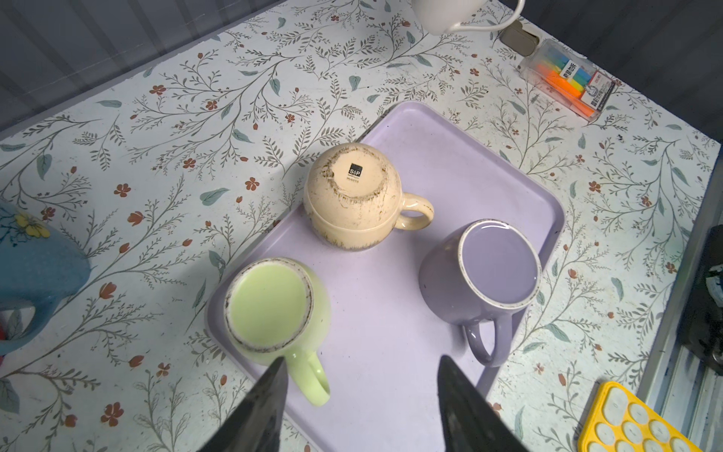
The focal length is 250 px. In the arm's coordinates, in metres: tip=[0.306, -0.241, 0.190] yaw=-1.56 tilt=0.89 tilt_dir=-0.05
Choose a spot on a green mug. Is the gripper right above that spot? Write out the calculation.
Green mug: pixel (273, 305)
Going straight down, the gripper lands at: (346, 358)
Gap right in the image ≈ -0.052 m
Gap up in the image ≈ 0.033 m
Image right, in the arm's axes = (cos(yaw), sin(yaw)) = (cos(-1.56), sin(-1.56)) = (0.011, -1.000)
Image up, in the arm's axes = (-sin(yaw), cos(yaw)) = (1.000, 0.011)
Move = gap right · image right + gap up · image up = -0.052 · (0.011, -1.000) + 0.033 · (1.000, 0.011) = (0.032, 0.052) m
Goal = tip + move = (0.306, -0.241) + (0.032, 0.052) = (0.338, -0.189) m
Length of the move = √(0.032² + 0.052²) = 0.061 m
Lined up (within 0.02 m)? 0.061 ≥ 0.02, so no
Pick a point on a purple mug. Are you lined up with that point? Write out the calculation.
Purple mug: pixel (489, 270)
Going straight down, the gripper lands at: (346, 358)
Gap right in the image ≈ 0.118 m
Gap up in the image ≈ 0.063 m
Image right, in the arm's axes = (cos(yaw), sin(yaw)) = (cos(-1.56), sin(-1.56)) = (0.011, -1.000)
Image up, in the arm's axes = (-sin(yaw), cos(yaw)) = (1.000, 0.011)
Move = gap right · image right + gap up · image up = 0.118 · (0.011, -1.000) + 0.063 · (1.000, 0.011) = (0.064, -0.117) m
Goal = tip + move = (0.306, -0.241) + (0.064, -0.117) = (0.370, -0.358) m
Length of the move = √(0.064² + (-0.117)²) = 0.133 m
Lined up (within 0.02 m)? 0.133 ≥ 0.02, so no
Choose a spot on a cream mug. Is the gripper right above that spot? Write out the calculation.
Cream mug: pixel (352, 196)
Going straight down, the gripper lands at: (346, 358)
Gap right in the image ≈ 0.001 m
Gap up in the image ≈ 0.120 m
Image right, in the arm's axes = (cos(yaw), sin(yaw)) = (cos(-1.56), sin(-1.56)) = (0.011, -1.000)
Image up, in the arm's axes = (-sin(yaw), cos(yaw)) = (1.000, 0.011)
Move = gap right · image right + gap up · image up = 0.001 · (0.011, -1.000) + 0.120 · (1.000, 0.011) = (0.120, 0.000) m
Goal = tip + move = (0.306, -0.241) + (0.120, 0.000) = (0.426, -0.241) m
Length of the move = √(0.120² + 0.000²) = 0.120 m
Lined up (within 0.02 m)? 0.120 ≥ 0.02, so no
